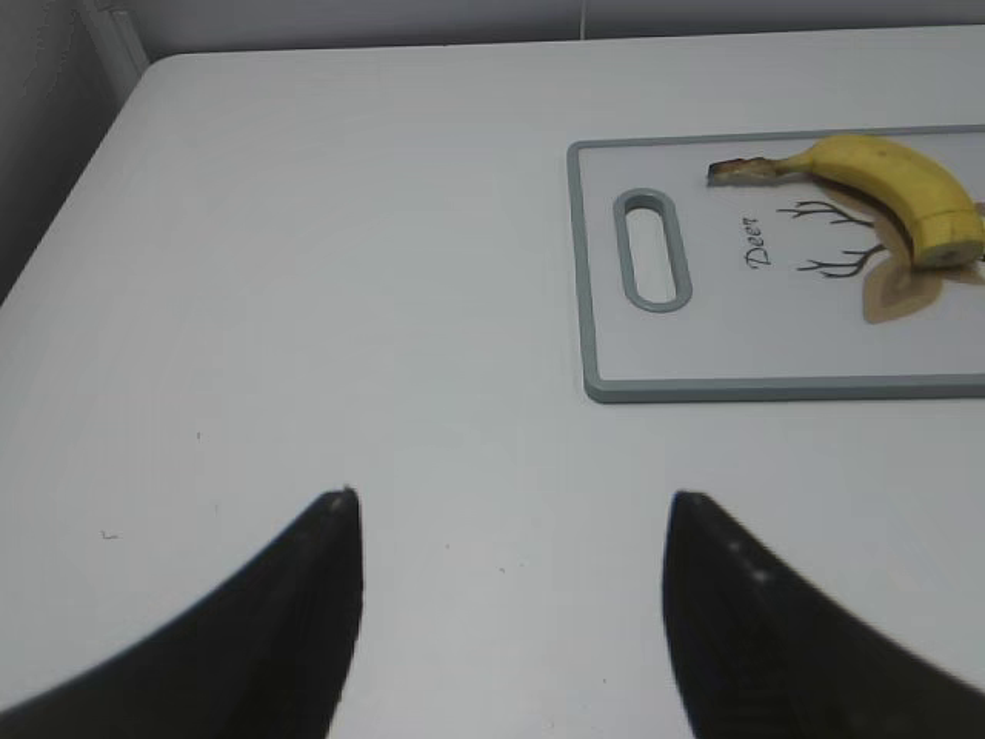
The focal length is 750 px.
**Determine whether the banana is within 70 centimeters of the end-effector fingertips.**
Yes.

